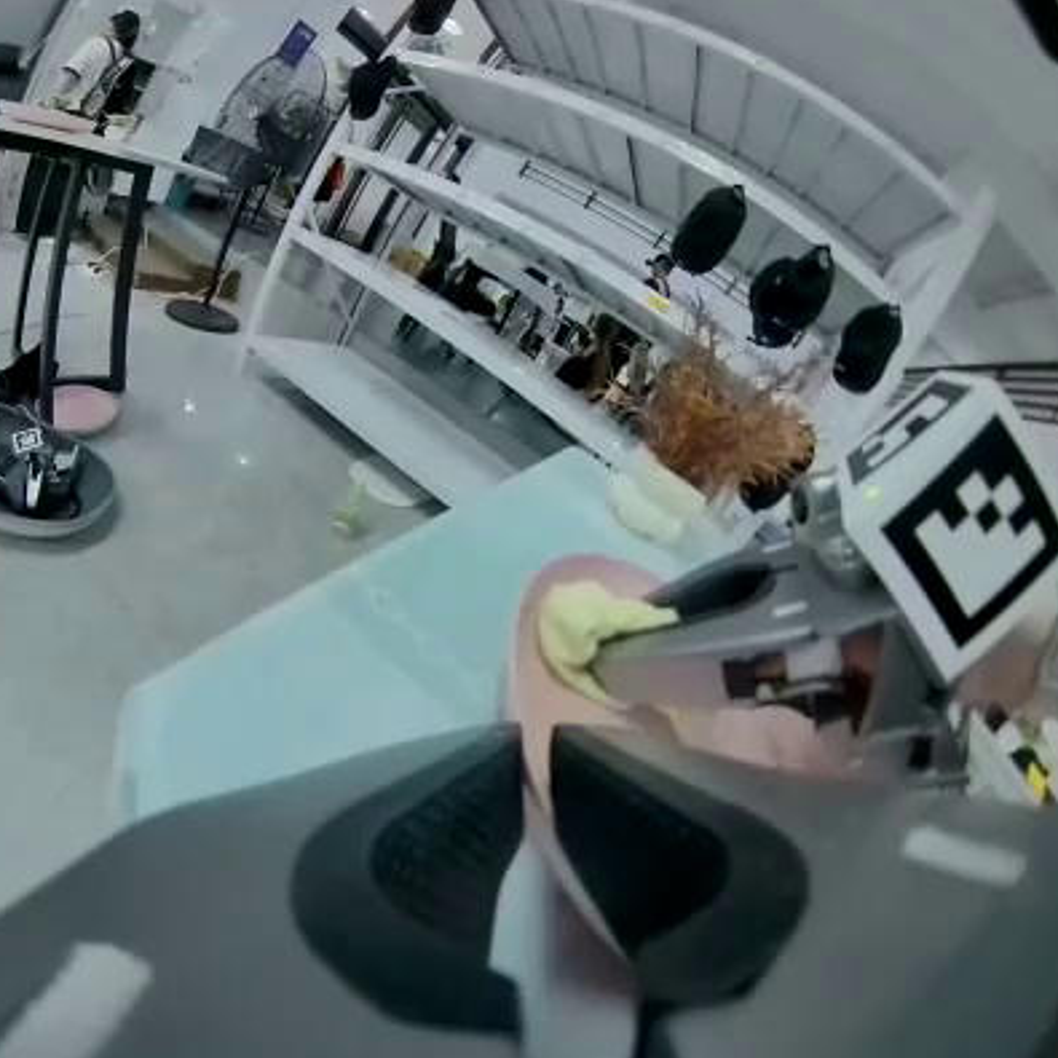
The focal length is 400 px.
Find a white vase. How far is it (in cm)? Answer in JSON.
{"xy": [654, 502], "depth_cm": 42.6}
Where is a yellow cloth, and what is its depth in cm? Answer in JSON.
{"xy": [582, 614], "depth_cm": 17.7}
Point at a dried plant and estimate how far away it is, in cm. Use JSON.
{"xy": [724, 429], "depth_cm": 36.0}
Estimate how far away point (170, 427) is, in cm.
103.3
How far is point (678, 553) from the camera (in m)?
0.491
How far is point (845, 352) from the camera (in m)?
0.841
